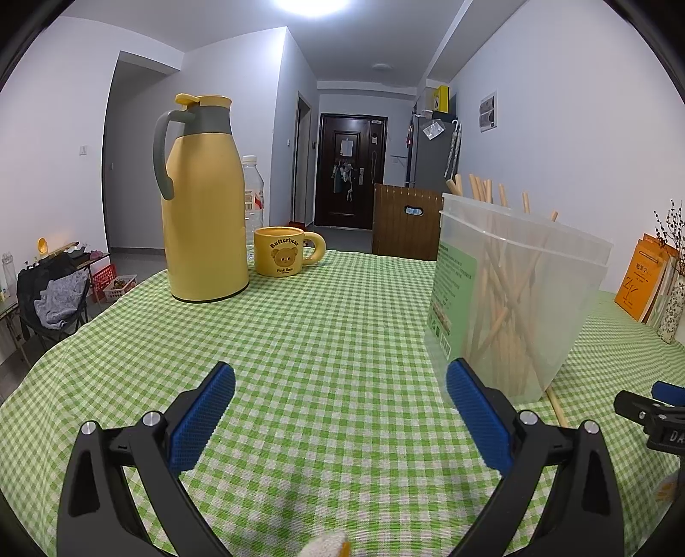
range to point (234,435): 17.3 cm.
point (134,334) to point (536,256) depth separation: 12.6 cm.
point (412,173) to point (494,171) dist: 116.2 cm.
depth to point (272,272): 47.1 cm.
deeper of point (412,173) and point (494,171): Point (412,173).
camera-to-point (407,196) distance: 119.0 cm.
